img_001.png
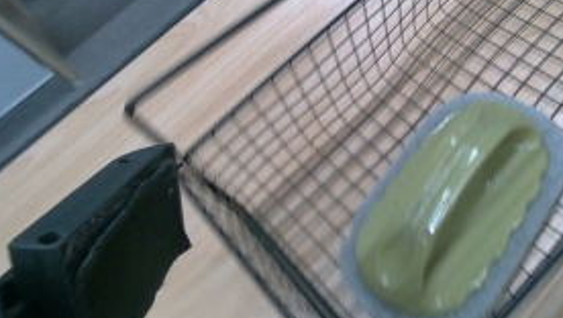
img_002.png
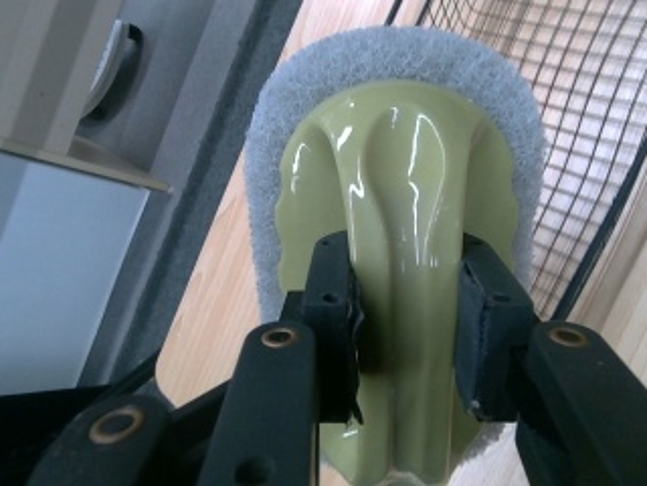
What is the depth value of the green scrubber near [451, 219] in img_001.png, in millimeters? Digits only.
194
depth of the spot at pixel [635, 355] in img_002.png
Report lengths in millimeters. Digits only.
242
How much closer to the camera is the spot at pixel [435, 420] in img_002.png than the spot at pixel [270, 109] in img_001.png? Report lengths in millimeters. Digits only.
216
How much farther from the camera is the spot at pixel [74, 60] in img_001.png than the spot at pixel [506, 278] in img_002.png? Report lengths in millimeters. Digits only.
1343
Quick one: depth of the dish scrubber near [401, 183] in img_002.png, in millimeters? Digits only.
88
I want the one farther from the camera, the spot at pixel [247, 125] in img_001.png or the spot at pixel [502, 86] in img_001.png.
spot at pixel [247, 125] in img_001.png
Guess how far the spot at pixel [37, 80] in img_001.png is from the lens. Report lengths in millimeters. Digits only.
1310
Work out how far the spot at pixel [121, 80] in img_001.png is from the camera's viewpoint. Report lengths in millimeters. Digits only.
376
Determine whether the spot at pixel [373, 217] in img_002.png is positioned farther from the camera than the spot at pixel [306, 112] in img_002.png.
no
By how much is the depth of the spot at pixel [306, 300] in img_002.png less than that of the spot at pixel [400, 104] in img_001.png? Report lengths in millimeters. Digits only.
195
